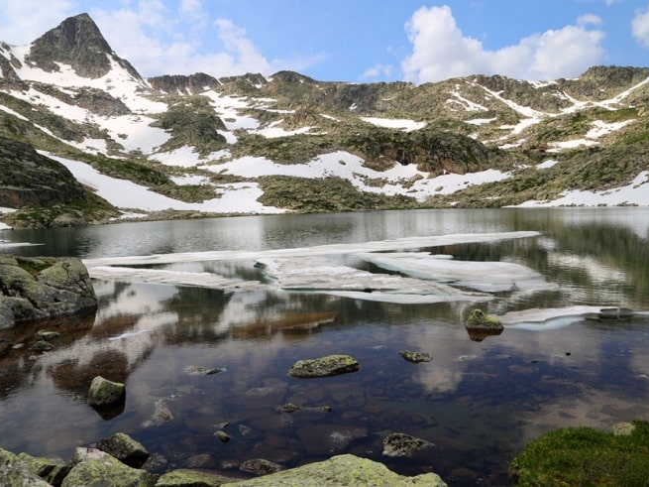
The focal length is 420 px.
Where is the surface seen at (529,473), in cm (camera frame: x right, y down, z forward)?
(503, 566, 1052)

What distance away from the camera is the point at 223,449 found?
1261 cm

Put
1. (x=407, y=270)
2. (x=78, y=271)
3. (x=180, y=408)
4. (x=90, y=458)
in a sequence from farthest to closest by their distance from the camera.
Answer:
(x=407, y=270), (x=78, y=271), (x=180, y=408), (x=90, y=458)

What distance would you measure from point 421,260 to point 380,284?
43.2 ft

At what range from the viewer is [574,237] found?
217 feet

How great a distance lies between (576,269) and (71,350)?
42121mm

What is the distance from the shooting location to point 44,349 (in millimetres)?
22408

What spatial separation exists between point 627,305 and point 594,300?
201 cm

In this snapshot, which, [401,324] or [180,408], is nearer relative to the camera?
[180,408]

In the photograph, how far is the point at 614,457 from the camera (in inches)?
414

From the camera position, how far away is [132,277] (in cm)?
4398

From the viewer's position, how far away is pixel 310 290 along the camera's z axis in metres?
35.9

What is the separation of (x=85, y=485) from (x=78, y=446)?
3.88m

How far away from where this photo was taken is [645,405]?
47.4 ft

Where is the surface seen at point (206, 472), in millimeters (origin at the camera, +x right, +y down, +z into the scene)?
(-3233, 6274, 11382)

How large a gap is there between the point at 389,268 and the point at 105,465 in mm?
36773

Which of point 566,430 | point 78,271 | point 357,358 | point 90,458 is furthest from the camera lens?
point 78,271

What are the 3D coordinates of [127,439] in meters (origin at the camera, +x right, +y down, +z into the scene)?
(-5.94, 5.92, 12.44)

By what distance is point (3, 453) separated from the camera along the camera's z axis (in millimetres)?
8617

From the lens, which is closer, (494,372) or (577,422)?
(577,422)

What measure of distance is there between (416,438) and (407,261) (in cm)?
3556

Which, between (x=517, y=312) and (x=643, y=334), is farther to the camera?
(x=517, y=312)

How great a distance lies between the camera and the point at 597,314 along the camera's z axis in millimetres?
25812
